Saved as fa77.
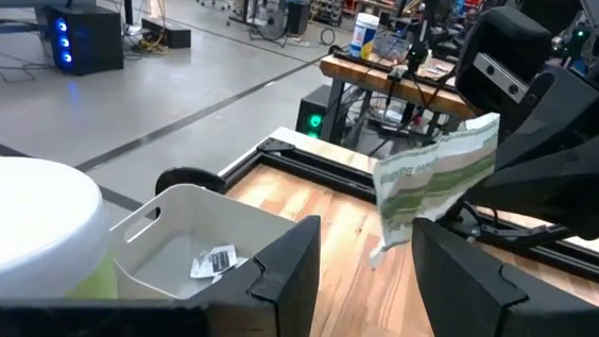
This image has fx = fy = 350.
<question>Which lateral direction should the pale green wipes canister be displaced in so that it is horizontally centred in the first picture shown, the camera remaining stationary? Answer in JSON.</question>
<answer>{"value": "right"}</answer>
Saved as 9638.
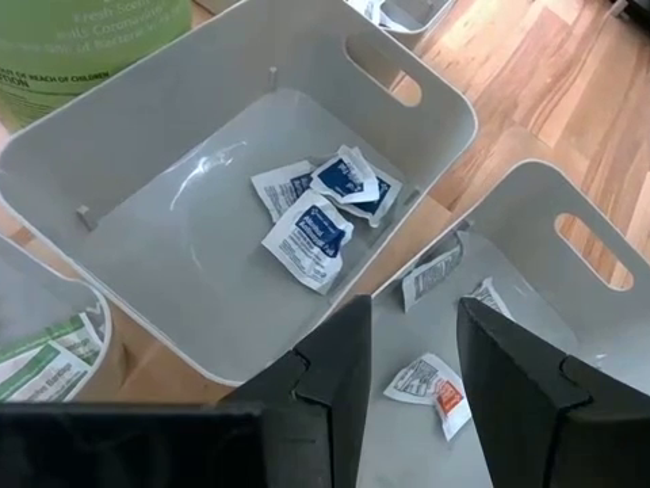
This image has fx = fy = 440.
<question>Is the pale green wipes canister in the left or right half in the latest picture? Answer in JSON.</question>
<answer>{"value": "left"}</answer>
